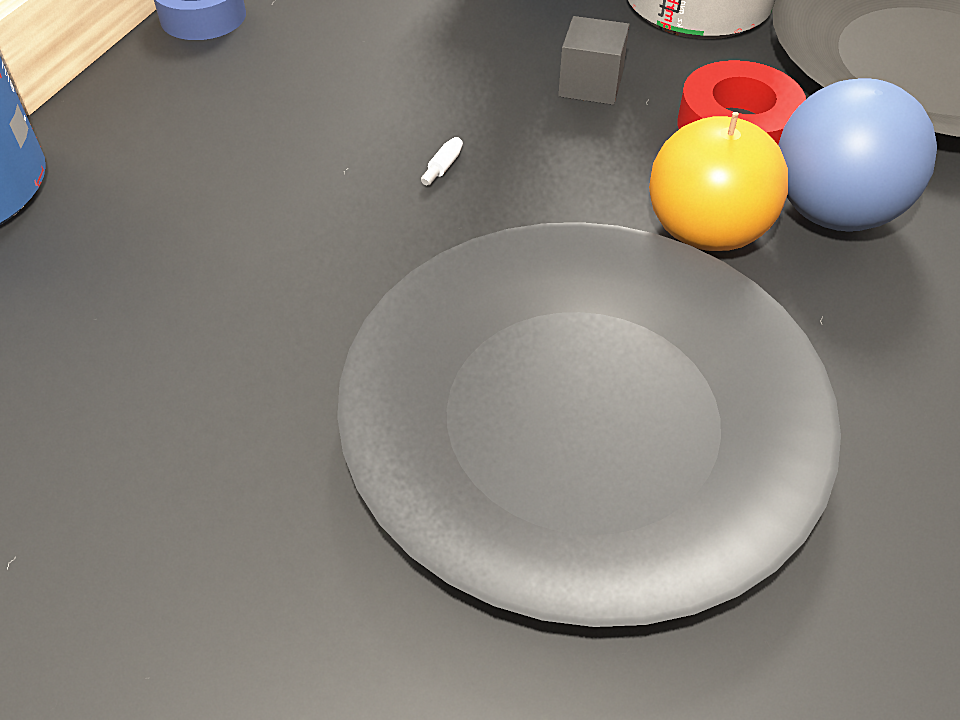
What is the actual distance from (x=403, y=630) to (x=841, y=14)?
0.439 metres

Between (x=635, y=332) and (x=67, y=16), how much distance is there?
34.5 cm

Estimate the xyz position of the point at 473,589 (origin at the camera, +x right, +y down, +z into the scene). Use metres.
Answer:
(-0.002, 0.075, 0.307)

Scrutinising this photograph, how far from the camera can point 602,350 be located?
1.280 feet

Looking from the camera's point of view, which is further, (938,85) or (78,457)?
(938,85)

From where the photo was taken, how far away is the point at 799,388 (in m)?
0.363

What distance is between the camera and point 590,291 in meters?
0.406

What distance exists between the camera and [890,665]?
310 mm

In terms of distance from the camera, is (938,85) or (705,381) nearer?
(705,381)

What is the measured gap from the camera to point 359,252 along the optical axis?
43.2 cm

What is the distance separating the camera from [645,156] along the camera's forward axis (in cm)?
47.6

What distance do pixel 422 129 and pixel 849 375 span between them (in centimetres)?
24.3

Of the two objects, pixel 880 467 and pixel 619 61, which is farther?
pixel 619 61

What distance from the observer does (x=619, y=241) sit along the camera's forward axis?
1.355ft

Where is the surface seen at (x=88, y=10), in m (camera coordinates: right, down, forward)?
(-0.212, -0.189, 0.511)

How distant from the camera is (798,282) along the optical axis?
1.380 ft

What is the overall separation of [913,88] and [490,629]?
37.9 centimetres
